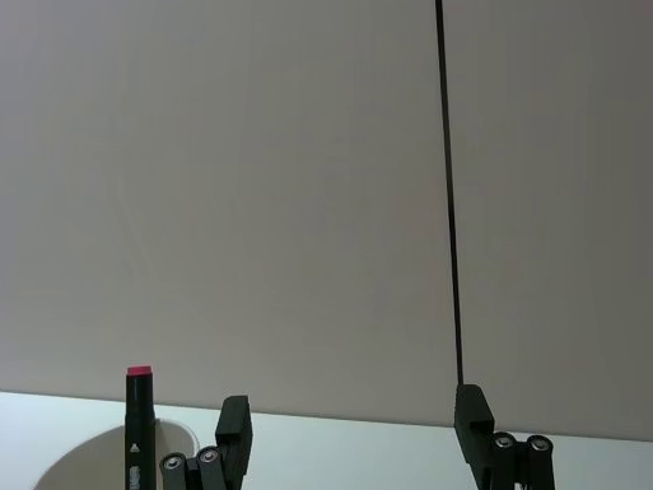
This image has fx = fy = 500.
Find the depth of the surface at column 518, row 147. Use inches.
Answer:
13.0 inches.
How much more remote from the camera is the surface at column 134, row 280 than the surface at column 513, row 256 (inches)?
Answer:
5.0 inches.
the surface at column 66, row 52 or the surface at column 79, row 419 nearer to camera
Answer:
The surface at column 66, row 52.
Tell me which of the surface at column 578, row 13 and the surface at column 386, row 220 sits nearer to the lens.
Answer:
The surface at column 578, row 13.
